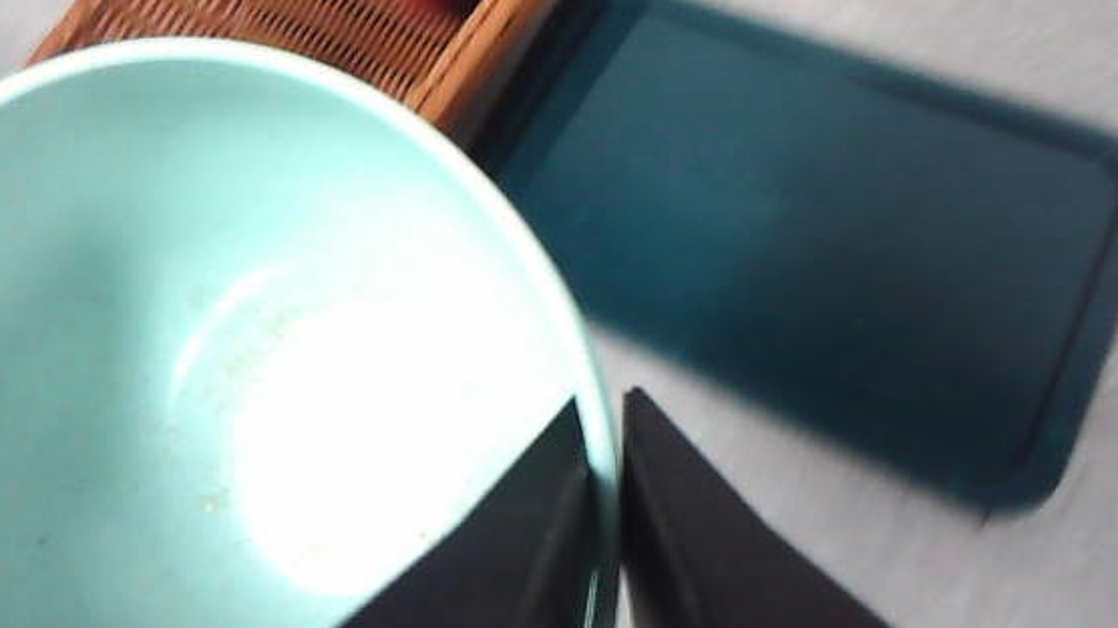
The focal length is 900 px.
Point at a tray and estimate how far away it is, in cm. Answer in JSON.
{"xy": [895, 254], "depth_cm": 36.0}
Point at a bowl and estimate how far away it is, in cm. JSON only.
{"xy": [260, 335], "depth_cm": 16.2}
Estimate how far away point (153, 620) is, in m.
0.15
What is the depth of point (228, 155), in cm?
14.1
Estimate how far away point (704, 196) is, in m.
0.39
